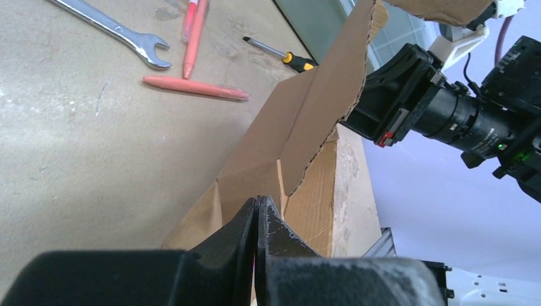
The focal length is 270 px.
**between the spot at column 509, row 83 and the spot at column 511, row 178 which is further from camera**
The spot at column 511, row 178.

**Please compute the straight-line distance between the spot at column 169, row 60 and the spot at column 474, row 44. (in cm)**
28.9 centimeters.

**Between the spot at column 169, row 60 and the spot at column 492, row 271, how much farther out is the latter, in cm?**
34.6 centimeters.

**what is distance of the spot at column 124, row 217 to the camera
(in cm)**
20.9 centimeters.

**The spot at column 474, row 44 closer than the spot at column 485, row 266? Answer yes or no.**
Yes.

